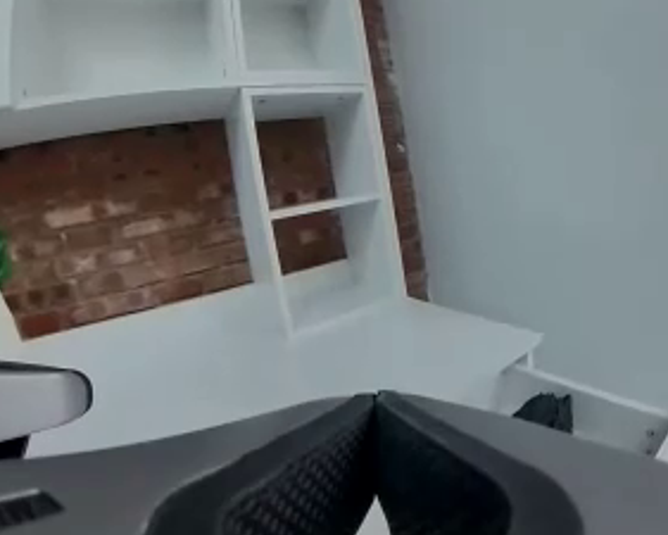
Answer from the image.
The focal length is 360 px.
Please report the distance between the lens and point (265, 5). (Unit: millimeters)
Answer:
roughly 851 mm
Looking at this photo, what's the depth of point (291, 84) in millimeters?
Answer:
roughly 684 mm
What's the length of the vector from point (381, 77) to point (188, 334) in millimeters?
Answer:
roughly 988 mm
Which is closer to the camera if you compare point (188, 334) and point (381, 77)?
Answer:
point (188, 334)
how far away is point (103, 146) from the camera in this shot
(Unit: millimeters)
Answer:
roughly 804 mm
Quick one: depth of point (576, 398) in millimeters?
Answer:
roughly 455 mm
